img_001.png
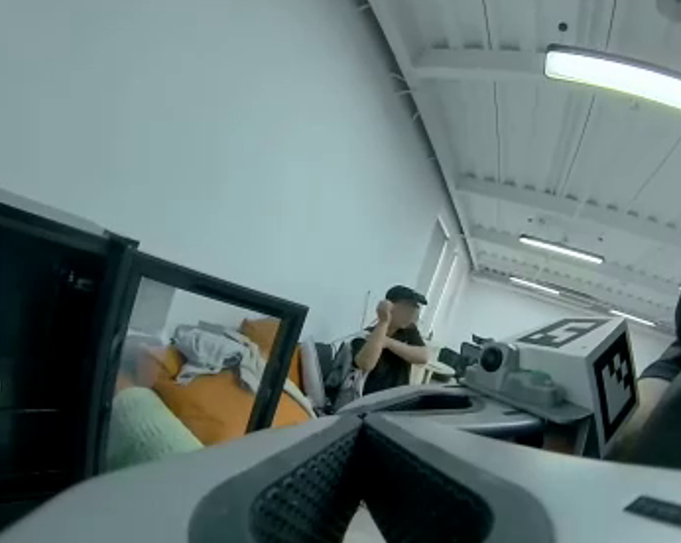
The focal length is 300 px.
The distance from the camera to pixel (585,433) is 12 cm.
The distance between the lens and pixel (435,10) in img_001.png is 147 cm.
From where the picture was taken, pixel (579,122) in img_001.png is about 179 cm away.
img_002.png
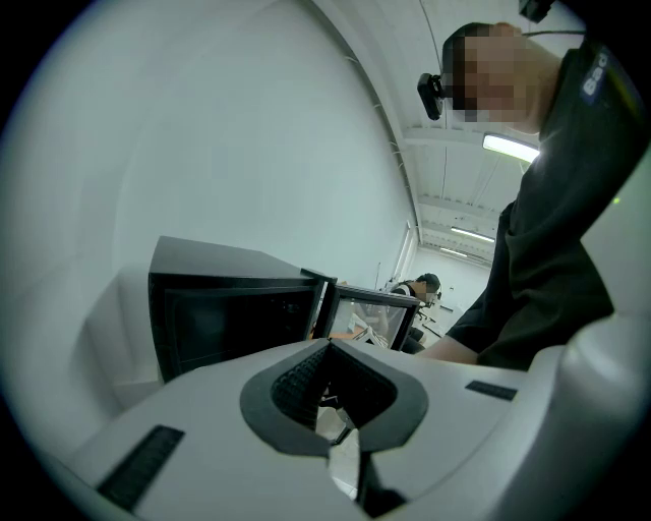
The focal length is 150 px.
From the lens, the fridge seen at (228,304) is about 52 cm away.
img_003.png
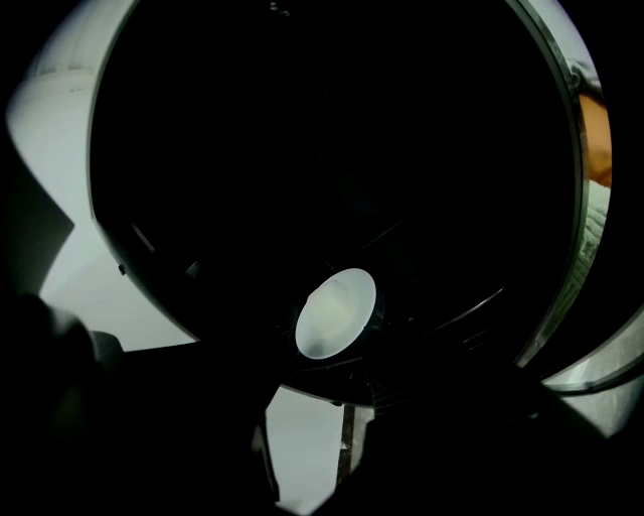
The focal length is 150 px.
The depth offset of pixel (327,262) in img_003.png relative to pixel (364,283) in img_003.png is 22 cm.
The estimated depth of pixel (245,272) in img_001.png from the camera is 147 cm.
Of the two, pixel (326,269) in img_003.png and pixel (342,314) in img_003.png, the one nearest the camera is pixel (342,314) in img_003.png.
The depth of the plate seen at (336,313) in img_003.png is 20 cm.
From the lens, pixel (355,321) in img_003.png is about 18 cm away.
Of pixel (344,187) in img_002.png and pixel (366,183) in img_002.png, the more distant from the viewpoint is pixel (366,183) in img_002.png.
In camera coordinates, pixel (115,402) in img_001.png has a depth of 49 cm.
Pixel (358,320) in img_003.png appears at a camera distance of 17 cm.
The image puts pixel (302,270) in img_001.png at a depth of 183 cm.
